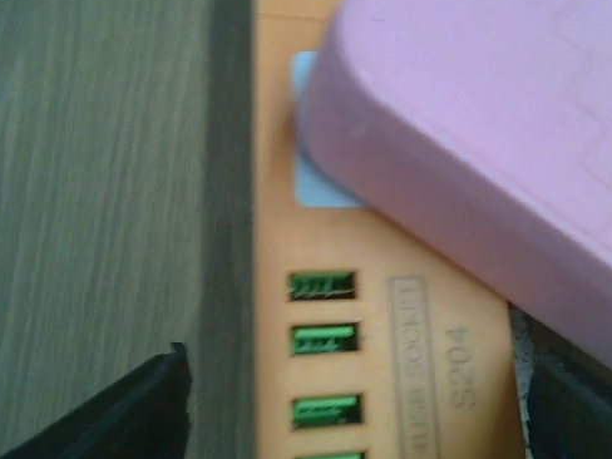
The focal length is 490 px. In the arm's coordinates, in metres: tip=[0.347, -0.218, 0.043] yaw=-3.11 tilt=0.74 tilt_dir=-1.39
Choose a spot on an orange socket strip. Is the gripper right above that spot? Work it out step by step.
Orange socket strip: pixel (432, 434)
Going straight down, the gripper lands at: (356, 383)
Error right in the picture: about 0.014 m
Error up in the picture: about -0.008 m
Picture right, in the arm's axes = (cos(yaw), sin(yaw)) = (cos(-3.11), sin(-3.11)) = (-1.000, -0.032)
Picture up, in the arm's axes = (-sin(yaw), cos(yaw)) = (0.032, -1.000)
Move = error right * picture right + error up * picture up = 0.014 * (-1.000, -0.032) + (-0.008) * (0.032, -1.000) = (-0.014, 0.008) m
New position = tip + move = (0.347, -0.218) + (-0.014, 0.008) = (0.333, -0.210) m
Distance to move = sqrt((-0.014)^2 + 0.008^2) = 0.016 m
Lined up (within 0.02 m)? 0.016 < 0.02, so yes
